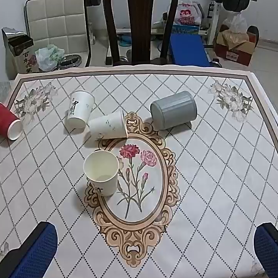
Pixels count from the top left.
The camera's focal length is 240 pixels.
1. How wide should I open the fingers to get around the cream paper cup near x=101, y=172 (cm)? Just the number.
6.8
2. Say which is nearer to the lens: the cream paper cup near x=101, y=172 or the red ribbed cup near x=2, y=120.
cream paper cup
